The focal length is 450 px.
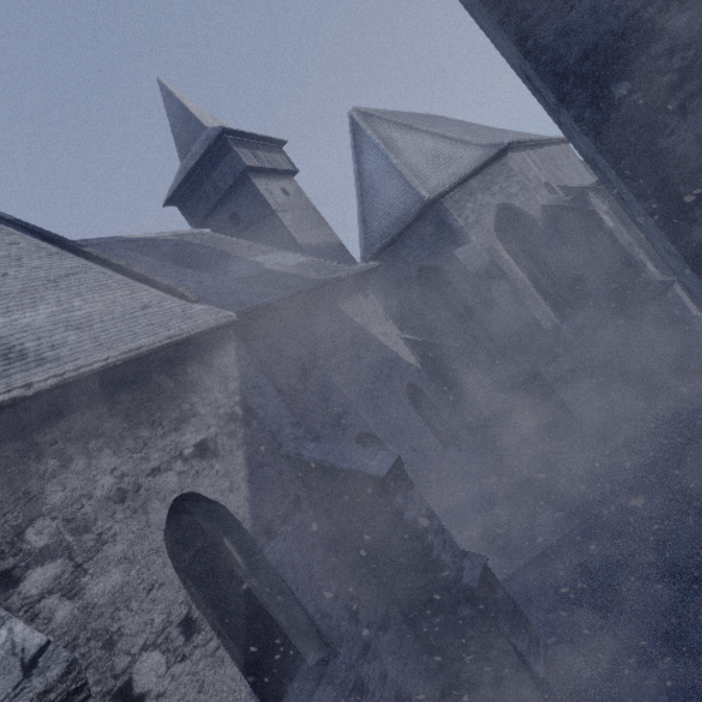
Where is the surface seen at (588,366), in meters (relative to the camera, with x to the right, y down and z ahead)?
(6.16, 0.37, 11.60)

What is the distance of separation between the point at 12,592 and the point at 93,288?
4.55 metres

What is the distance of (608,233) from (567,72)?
24.0 feet

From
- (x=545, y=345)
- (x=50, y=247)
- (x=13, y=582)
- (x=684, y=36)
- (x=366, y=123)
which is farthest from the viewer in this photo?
(x=366, y=123)

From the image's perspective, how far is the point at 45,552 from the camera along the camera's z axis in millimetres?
4367

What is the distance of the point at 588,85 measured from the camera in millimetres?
4900

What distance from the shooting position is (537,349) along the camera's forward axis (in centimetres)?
1073

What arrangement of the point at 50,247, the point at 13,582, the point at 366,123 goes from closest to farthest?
the point at 13,582, the point at 50,247, the point at 366,123

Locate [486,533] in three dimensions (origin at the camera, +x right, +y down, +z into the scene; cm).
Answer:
(308, 408, 1043)

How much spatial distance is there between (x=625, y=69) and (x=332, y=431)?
6.86 metres

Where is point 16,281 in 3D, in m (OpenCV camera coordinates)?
(-5.03, -1.06, 6.89)

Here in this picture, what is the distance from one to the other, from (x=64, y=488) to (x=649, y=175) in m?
7.09

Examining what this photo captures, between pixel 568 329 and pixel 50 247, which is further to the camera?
pixel 568 329

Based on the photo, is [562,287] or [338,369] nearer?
[338,369]

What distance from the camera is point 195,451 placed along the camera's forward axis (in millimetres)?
5959

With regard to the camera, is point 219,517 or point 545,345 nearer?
point 219,517

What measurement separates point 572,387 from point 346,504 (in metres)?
6.72

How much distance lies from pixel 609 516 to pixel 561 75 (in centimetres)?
755

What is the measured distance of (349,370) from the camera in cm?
998

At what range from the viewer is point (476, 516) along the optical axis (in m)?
10.5

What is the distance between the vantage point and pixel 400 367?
1166 cm

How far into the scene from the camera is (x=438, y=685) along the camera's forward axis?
673 centimetres

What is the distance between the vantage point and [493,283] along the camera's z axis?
10706 mm
